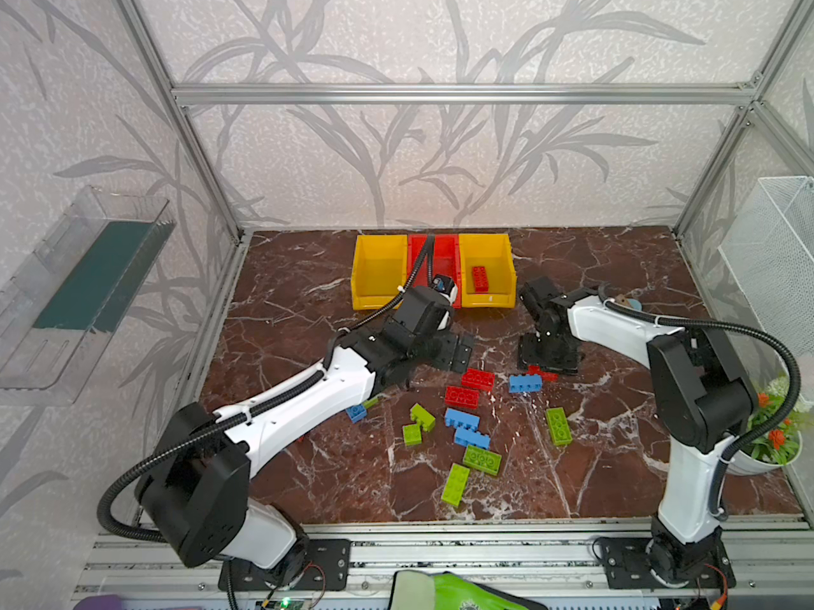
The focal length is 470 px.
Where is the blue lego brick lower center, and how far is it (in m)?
(469, 436), 0.863 m
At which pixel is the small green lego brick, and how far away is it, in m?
(411, 435), 0.874 m
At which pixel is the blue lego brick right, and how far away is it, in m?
(527, 383), 0.935 m
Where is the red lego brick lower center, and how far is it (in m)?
(466, 398), 0.918 m
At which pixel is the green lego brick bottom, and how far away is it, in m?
(458, 475), 0.825 m
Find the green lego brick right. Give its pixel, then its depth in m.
(560, 428), 0.883 m
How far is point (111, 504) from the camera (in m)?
0.410
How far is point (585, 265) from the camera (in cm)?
115.6
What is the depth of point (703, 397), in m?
0.520
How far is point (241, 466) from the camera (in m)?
0.419
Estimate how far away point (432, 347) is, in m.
0.713
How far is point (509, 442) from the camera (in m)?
0.882
